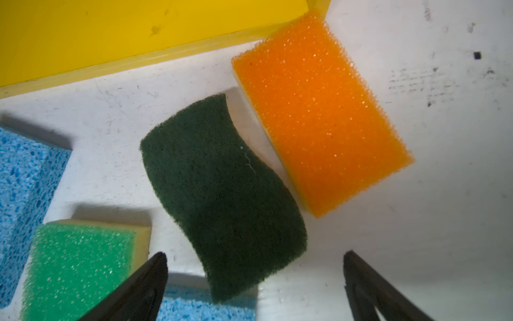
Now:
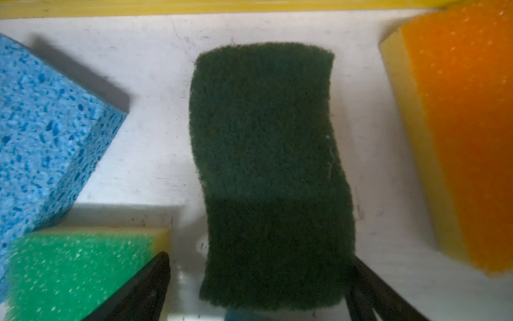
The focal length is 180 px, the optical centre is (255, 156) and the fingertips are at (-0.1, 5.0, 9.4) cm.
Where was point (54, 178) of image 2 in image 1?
[19, 207]
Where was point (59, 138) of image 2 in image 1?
[20, 178]
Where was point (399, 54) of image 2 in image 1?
[238, 81]
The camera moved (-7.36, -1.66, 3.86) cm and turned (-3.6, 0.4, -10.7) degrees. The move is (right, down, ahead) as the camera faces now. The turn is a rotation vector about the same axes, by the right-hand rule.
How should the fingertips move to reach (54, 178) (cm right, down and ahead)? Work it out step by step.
Same point in image 1: (19, 207)
Lens distortion: small
Corrected for the turn = (19, 207) rotated by (3.6, -0.4, 10.7) degrees = (13, 151)
Disparity in x = 13 - 54 = -41 px
Pixels from centre = 13 - 255 = -242 px
Depth = (focal length × move right - pixels from centre × move ahead) / disparity = (180 × (-7.36) - (-242) × 3.86) / (-41) = (-1324.8 - (-934.12)) / (-41) = -390.68 / (-41) = 9.5 cm
Right of the camera = (x - centre x) × depth / focal length = (54 - 255) × 9.5 / 180 = -10.6 cm
Down from the camera = (y - centre y) × depth / focal length = (178 - 156) × 9.5 / 180 = 1.2 cm
Offset = (right, down, depth) - fingertips = (-10.6, 1.2, 9.5) - (-0.1, 5.0, 9.4) = (-10.5, -3.8, 0.1) cm
Between the fingers? no
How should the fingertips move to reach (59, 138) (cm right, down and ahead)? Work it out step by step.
Same point in image 1: (20, 178)
Lens distortion: small
Corrected for the turn = (20, 178) rotated by (3.6, -0.4, 10.7) degrees = (17, 122)
Disparity in x = 17 - 59 = -42 px
Pixels from centre = 17 - 255 = -238 px
Depth = (focal length × move right - pixels from centre × move ahead) / disparity = (180 × (-7.36) - (-238) × 3.86) / (-42) = (-1324.8 - (-918.68)) / (-42) = -406.12 / (-42) = 9.7 cm
Right of the camera = (x - centre x) × depth / focal length = (59 - 255) × 9.7 / 180 = -10.6 cm
Down from the camera = (y - centre y) × depth / focal length = (138 - 156) × 9.7 / 180 = -1.0 cm
Offset = (right, down, depth) - fingertips = (-10.6, -1.0, 9.7) - (-0.1, 5.0, 9.4) = (-10.5, -6.0, 0.3) cm
Between the fingers? no
